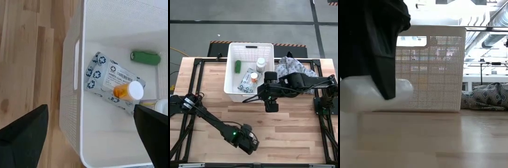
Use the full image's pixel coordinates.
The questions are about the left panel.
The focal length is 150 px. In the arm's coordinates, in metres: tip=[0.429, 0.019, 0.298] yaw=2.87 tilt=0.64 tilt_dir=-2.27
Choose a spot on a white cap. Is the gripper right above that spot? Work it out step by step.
White cap: pixel (129, 90)
Where the gripper would land: (49, 114)
Error right in the image ≈ 0.168 m
Error up in the image ≈ 0.055 m
Image right, in the arm's axes = (cos(yaw), sin(yaw)) = (cos(2.87), sin(2.87)) = (-0.963, 0.268)
Image up, in the arm's axes = (-sin(yaw), cos(yaw)) = (-0.268, -0.963)
Move = error right × image right + error up × image up = 0.168 × (-0.963, 0.268) + 0.055 × (-0.268, -0.963) = (-0.177, -0.008) m
Target = tip + move = (0.429, 0.019) + (-0.177, -0.008) = (0.252, 0.011) m
Distance to move = √((-0.177)² + (-0.008)²) = 0.177 m
Lined up (within 0.02 m)? 0.177 ≥ 0.02, so no
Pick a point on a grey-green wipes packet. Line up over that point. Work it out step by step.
Grey-green wipes packet: pixel (107, 77)
Where the gripper would land: (49, 114)
Error right in the image ≈ 0.146 m
Error up in the image ≈ 0.101 m
Image right, in the arm's axes = (cos(yaw), sin(yaw)) = (cos(2.87), sin(2.87)) = (-0.963, 0.268)
Image up, in the arm's axes = (-sin(yaw), cos(yaw)) = (-0.268, -0.963)
Move = error right × image right + error up × image up = 0.146 × (-0.963, 0.268) + 0.101 × (-0.268, -0.963) = (-0.168, -0.058) m
Target = tip + move = (0.429, 0.019) + (-0.168, -0.058) = (0.261, -0.039) m
Distance to move = √((-0.168)² + (-0.058)²) = 0.178 m
Lined up already (within 0.02 m)? 0.178 ≥ 0.02, so no
